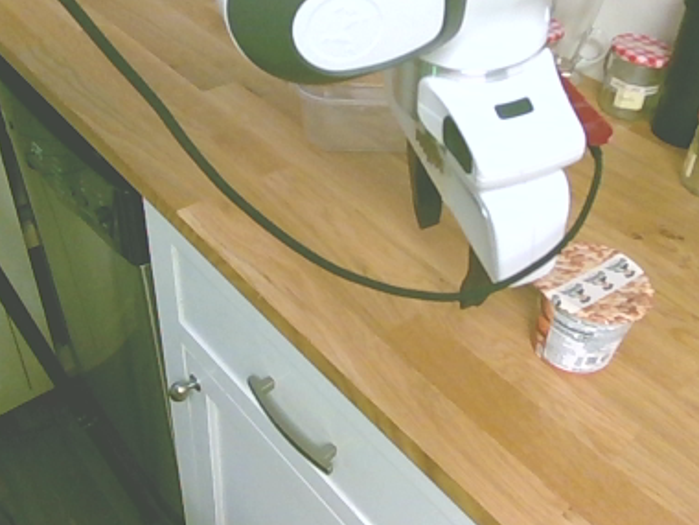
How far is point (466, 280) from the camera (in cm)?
50.8
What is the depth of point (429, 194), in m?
0.565
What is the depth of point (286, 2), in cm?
30.0
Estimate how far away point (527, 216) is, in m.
0.393
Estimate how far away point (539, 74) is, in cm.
39.5
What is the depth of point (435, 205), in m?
0.577
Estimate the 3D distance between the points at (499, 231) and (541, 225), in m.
0.026
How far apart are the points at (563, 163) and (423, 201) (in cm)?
19.7
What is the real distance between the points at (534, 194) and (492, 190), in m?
0.024
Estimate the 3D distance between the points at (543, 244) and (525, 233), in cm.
1.8
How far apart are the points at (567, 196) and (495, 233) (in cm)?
4.5
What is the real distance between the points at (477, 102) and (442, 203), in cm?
20.2
